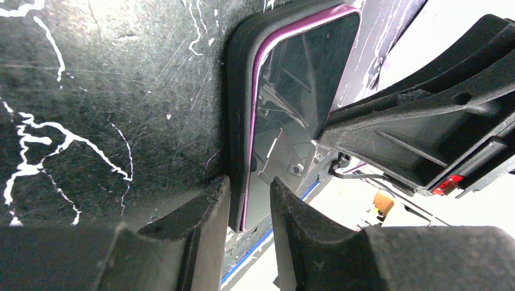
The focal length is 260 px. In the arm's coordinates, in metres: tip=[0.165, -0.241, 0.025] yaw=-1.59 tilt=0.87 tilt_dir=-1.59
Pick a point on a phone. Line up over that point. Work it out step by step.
Phone: pixel (292, 42)
Going straight down, the gripper lands at: (248, 179)
Error right in the picture ~ 0.020 m
Error up in the picture ~ 0.075 m
Picture right, in the arm's axes = (cos(yaw), sin(yaw)) = (cos(-1.59), sin(-1.59)) = (-0.019, -1.000)
Picture up, in the arm's axes = (-sin(yaw), cos(yaw)) = (1.000, -0.019)
Move = error right * picture right + error up * picture up = 0.020 * (-0.019, -1.000) + 0.075 * (1.000, -0.019) = (0.075, -0.021) m
New position = tip + move = (0.165, -0.241) + (0.075, -0.021) = (0.240, -0.262) m
Distance to move = sqrt(0.075**2 + (-0.021)**2) = 0.078 m
Lined up already (within 0.02 m)? 0.078 >= 0.02, so no
